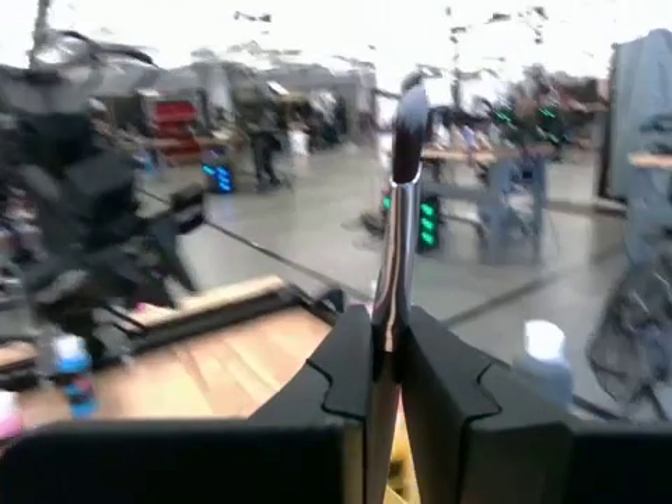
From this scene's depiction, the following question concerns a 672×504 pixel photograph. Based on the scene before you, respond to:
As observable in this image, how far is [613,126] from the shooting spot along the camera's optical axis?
443.0cm

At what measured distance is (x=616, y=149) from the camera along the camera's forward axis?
14.557 ft

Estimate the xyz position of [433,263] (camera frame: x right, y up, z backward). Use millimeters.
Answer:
(762, -92, -3545)

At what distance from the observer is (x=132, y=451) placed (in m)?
0.03

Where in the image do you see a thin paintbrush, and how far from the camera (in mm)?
(398, 210), 98 mm

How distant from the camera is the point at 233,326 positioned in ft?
2.64

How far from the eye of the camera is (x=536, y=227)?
3.75 metres

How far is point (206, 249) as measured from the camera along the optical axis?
423.9 centimetres

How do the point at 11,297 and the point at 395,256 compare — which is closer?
the point at 395,256

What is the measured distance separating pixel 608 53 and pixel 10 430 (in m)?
5.15

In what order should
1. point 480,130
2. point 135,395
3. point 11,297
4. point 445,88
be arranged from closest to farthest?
point 135,395 → point 11,297 → point 480,130 → point 445,88

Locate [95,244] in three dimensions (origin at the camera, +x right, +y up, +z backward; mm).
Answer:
(-212, 7, -404)

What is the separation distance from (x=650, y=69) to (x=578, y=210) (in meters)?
1.45

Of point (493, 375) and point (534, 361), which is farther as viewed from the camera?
point (534, 361)

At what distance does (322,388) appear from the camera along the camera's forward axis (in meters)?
0.07

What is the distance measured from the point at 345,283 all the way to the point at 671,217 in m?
2.03

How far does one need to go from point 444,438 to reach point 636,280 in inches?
81.49

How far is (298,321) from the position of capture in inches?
31.92
